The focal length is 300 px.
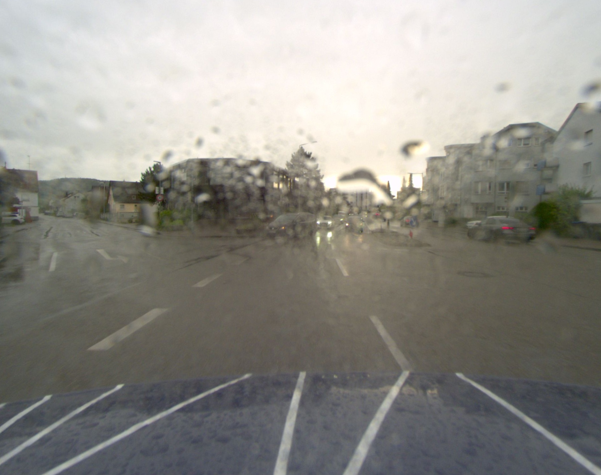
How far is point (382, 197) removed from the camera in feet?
76.9

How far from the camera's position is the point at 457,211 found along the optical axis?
49.2 metres

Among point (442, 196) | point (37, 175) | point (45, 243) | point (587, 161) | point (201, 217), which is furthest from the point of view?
point (37, 175)

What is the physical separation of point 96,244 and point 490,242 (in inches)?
867

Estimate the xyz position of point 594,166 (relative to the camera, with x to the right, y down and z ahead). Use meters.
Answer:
(23.34, -5.63, 23.68)

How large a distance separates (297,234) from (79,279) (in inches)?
519

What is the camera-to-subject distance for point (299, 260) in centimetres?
1076

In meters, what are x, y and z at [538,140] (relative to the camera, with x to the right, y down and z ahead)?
(29.93, -12.22, 37.45)

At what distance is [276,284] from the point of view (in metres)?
7.46

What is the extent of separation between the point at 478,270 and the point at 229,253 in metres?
9.27

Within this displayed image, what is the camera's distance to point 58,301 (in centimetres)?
611

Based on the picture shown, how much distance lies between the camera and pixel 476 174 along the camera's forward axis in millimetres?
39492

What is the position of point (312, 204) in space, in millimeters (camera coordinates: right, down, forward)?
(2098, -6092, 55410)

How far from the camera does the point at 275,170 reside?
123 ft

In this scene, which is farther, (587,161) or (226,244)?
(587,161)

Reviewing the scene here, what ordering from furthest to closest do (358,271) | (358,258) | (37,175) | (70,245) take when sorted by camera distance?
(37,175)
(70,245)
(358,258)
(358,271)

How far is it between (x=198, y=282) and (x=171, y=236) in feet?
50.9

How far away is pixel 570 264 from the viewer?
968cm

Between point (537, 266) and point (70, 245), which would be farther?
point (70, 245)

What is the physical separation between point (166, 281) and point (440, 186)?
171 ft

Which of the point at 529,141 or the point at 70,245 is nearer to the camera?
the point at 70,245

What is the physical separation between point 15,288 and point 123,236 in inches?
617

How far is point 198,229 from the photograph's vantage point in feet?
88.5
